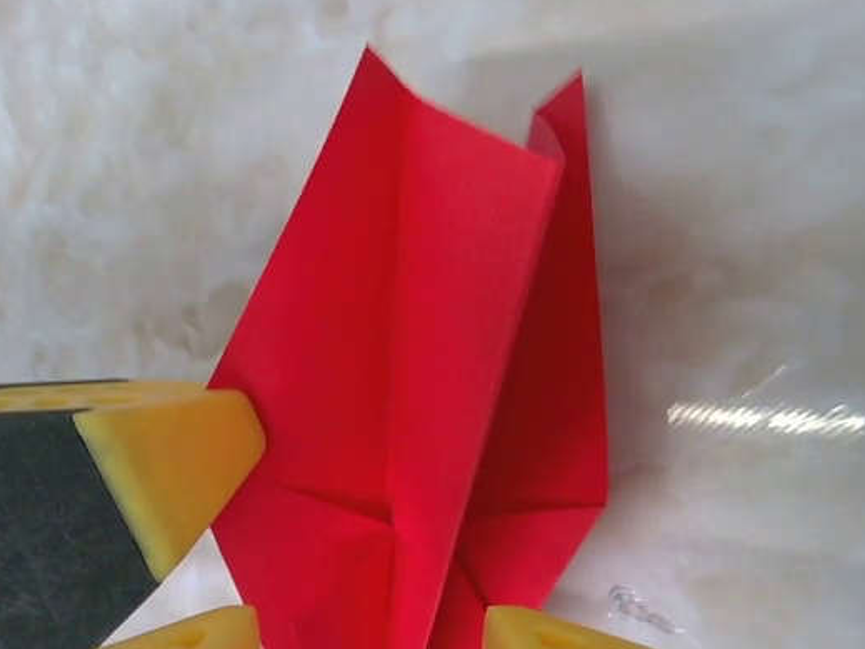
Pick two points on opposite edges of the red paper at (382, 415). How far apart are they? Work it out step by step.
Physical size ~ 7.6 cm
Endpoints: (261, 417), (606, 412)
Apparent size = sqrt((606 - 261)**2 + (417 - 412)**2) = 345 px
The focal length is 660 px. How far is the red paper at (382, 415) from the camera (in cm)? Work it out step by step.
Depth = focal length * physical size / apparent size = 660 * 7.6 / 345 = 14.5 cm
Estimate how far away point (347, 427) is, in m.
0.142
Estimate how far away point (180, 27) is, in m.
0.252
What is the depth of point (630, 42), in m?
0.144
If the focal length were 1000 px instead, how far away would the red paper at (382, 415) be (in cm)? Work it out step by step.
Depth = focal length * physical size / apparent size = 1000 * 7.6 / 345 = 22.0 cm
